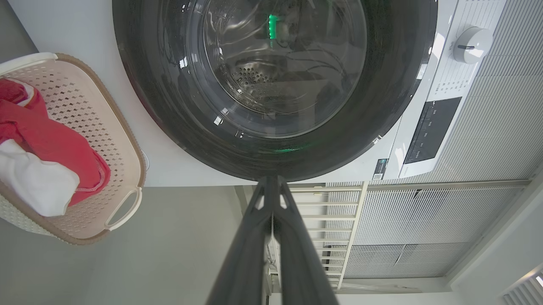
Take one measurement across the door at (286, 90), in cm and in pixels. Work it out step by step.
Physical size ≈ 44.7 cm
Edge pixels: (134, 90), (411, 90)
Size in the image = 411 - 134 = 277 px
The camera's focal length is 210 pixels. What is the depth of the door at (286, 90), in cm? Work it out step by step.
Depth = focal length * physical size / size in the image = 210 * 44.7 / 277 = 33.9 cm
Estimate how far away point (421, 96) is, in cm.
37.7
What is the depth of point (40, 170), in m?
0.261
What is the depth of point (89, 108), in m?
0.387
